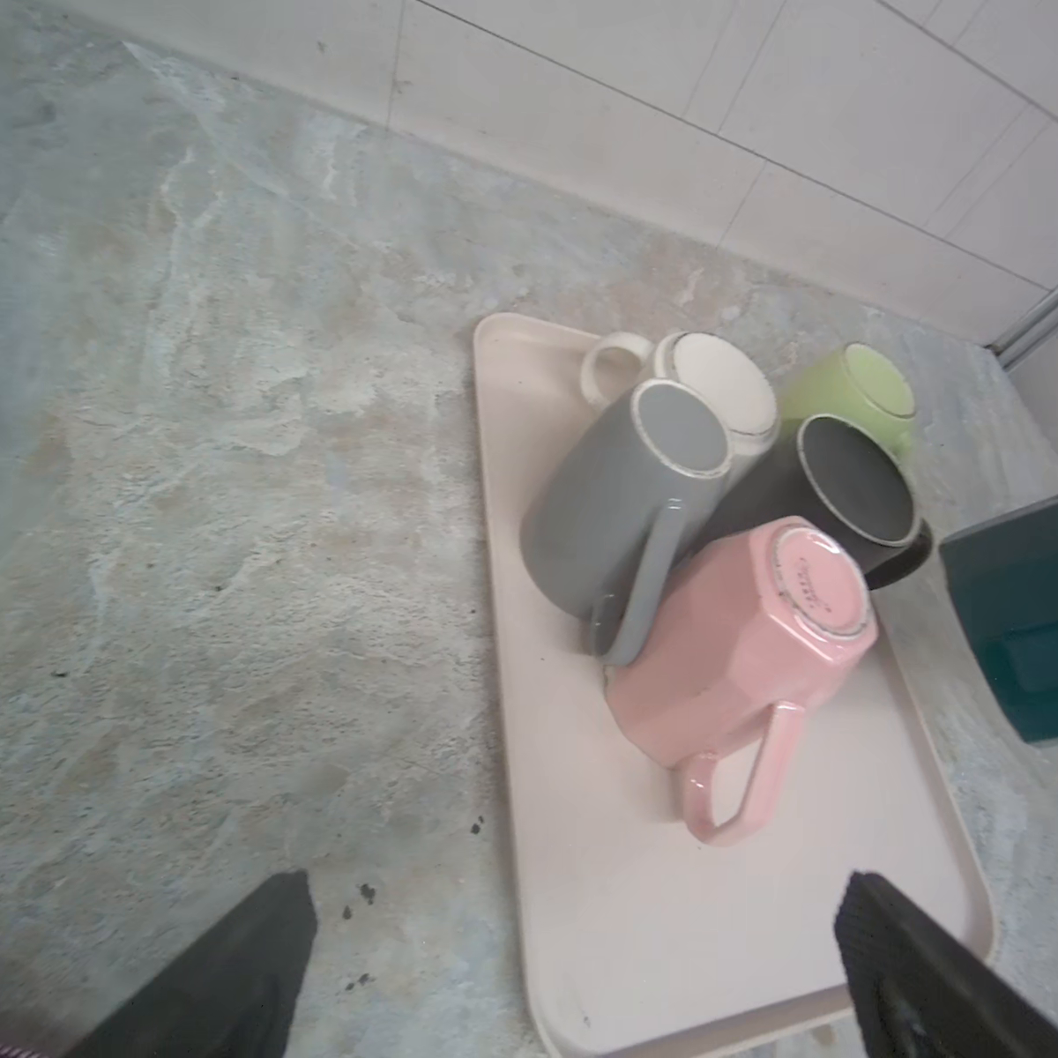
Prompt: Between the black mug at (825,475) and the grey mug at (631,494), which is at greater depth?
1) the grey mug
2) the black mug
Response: 2

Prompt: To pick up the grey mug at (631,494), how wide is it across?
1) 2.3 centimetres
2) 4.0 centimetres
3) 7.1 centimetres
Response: 3

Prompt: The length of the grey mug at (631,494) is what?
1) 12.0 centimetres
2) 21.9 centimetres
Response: 1

